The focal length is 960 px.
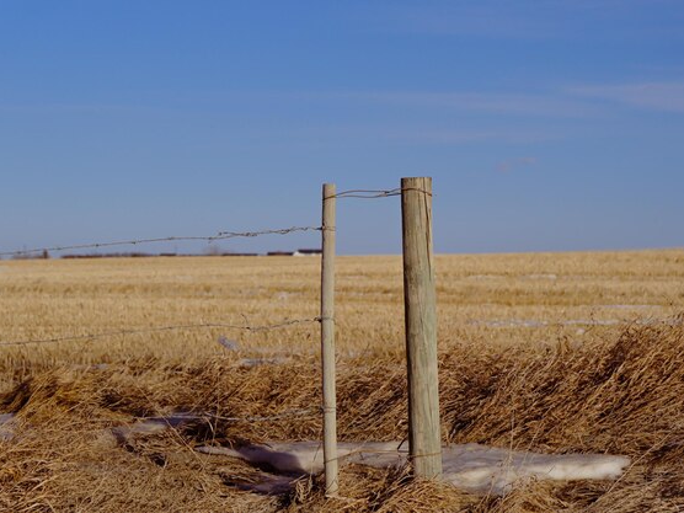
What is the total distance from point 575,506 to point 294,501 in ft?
5.20

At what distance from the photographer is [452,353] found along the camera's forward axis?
8299 mm

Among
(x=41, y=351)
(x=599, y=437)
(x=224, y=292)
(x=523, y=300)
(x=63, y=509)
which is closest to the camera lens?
(x=63, y=509)

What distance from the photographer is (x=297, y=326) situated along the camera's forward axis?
17.6 m

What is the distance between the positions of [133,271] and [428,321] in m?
45.8

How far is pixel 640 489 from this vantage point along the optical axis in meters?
5.57

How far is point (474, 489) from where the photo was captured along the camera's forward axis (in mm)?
5646

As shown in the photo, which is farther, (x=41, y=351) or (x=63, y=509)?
(x=41, y=351)

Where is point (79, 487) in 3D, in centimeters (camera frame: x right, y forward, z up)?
(-153, 562, -135)

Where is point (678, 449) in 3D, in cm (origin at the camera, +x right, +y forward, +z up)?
(221, 632, -127)

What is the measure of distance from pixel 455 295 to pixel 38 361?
650 inches

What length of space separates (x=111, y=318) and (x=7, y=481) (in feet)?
52.5

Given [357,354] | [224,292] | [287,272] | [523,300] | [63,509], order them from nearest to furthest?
[63,509]
[357,354]
[523,300]
[224,292]
[287,272]

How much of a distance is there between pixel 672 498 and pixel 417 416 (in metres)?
1.49

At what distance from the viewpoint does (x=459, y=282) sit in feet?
109

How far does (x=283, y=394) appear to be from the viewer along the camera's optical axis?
7909 mm

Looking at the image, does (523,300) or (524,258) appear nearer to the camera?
(523,300)

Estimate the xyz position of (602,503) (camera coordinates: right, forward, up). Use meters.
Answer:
(1.45, 5.36, -1.38)

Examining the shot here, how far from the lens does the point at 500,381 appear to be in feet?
24.1

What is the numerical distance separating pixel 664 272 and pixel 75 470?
1323 inches

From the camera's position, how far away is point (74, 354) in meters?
14.3

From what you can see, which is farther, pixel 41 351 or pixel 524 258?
pixel 524 258

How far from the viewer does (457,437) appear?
6.87 metres
